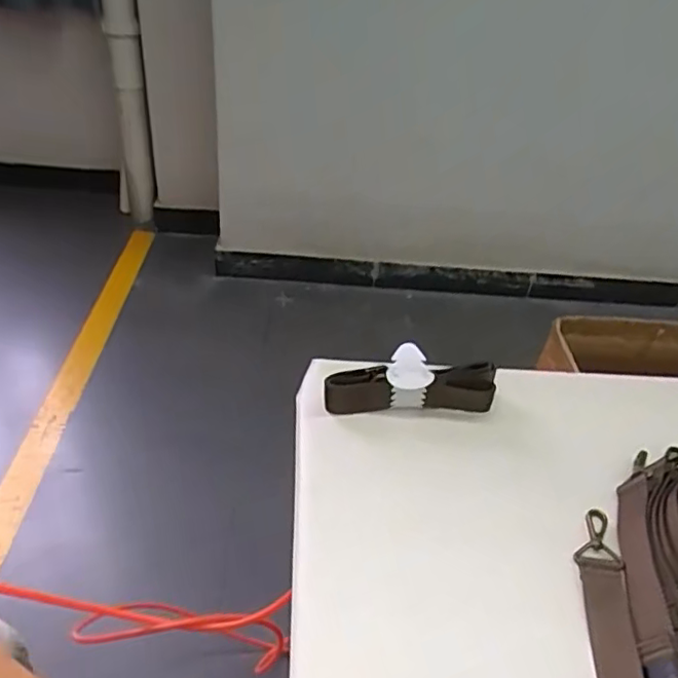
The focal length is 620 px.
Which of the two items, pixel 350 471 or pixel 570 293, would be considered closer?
pixel 350 471

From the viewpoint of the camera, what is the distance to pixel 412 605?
51.7cm

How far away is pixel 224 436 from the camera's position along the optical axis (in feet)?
6.830

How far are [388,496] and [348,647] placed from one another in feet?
0.475

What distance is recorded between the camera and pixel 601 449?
0.664 m

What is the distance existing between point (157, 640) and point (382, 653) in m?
0.976

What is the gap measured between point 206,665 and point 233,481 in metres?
0.726

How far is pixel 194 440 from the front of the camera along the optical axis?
202.6 centimetres

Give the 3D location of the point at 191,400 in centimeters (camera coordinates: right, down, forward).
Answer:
(-51.0, 21.2, 214.9)

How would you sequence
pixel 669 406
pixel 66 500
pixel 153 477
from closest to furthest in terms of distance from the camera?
pixel 669 406 < pixel 66 500 < pixel 153 477

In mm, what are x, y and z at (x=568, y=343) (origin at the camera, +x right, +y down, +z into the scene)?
(403, 8, 1093)

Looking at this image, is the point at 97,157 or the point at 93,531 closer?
the point at 93,531

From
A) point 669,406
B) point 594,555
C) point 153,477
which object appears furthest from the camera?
point 153,477

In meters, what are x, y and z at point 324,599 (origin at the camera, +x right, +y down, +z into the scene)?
(-0.012, 0.216, 0.515)

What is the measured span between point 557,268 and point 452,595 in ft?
6.833

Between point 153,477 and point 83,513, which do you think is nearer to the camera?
point 83,513

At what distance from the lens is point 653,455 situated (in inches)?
25.98

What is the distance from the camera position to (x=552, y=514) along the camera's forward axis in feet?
1.954

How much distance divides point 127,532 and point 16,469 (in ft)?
1.158

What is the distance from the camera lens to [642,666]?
0.477 m

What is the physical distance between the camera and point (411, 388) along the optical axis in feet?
2.207

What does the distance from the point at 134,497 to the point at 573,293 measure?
5.792 feet

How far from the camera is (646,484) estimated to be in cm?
60.4
